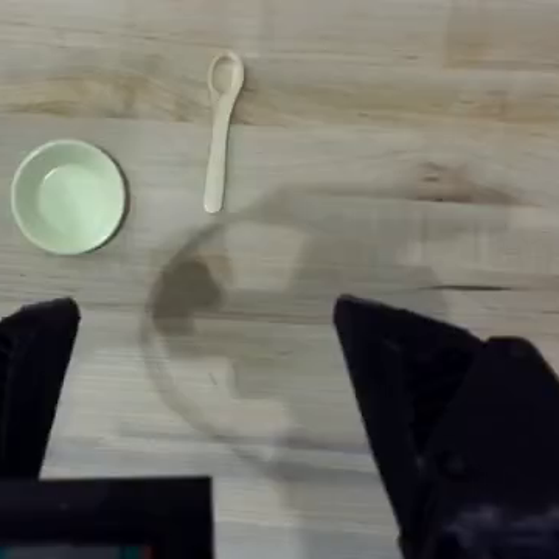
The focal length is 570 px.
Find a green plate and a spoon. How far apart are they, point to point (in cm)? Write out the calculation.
Green plate: at (67, 187), depth ≈ 39.8 cm
Spoon: at (222, 90), depth ≈ 39.1 cm
Gap across the image ≈ 12.7 cm
Depth gap = 39.8 - 39.1 = 0.7 cm
Distance = √(gap across the image² + depth gap²) = √(12.7² + 0.7²) = 12.7 cm
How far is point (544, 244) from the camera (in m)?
0.386
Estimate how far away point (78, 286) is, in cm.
40.5
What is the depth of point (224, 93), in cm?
39.0
